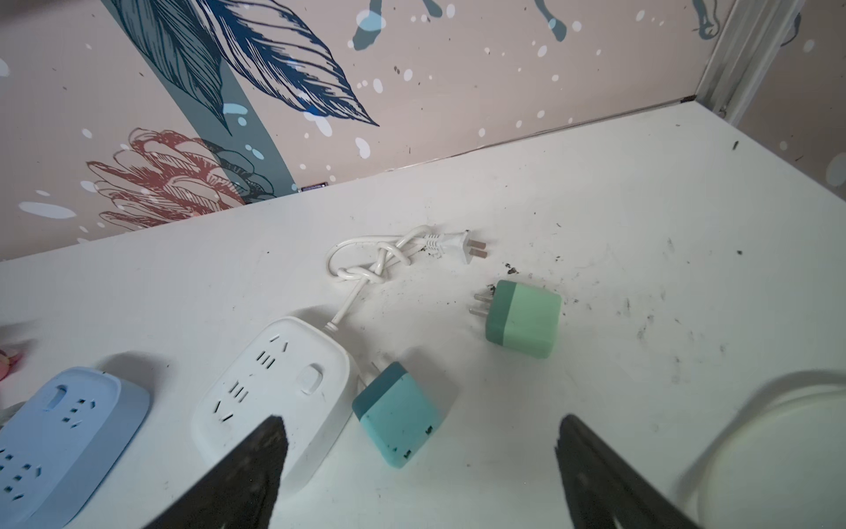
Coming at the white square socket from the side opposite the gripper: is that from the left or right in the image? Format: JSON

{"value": "left"}

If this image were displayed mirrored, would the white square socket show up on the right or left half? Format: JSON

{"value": "right"}

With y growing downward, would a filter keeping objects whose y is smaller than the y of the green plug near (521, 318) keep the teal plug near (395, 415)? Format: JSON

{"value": "no"}

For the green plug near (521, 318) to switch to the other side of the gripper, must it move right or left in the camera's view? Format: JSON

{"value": "left"}

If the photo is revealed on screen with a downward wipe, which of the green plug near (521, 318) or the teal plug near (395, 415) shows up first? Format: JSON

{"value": "the green plug"}

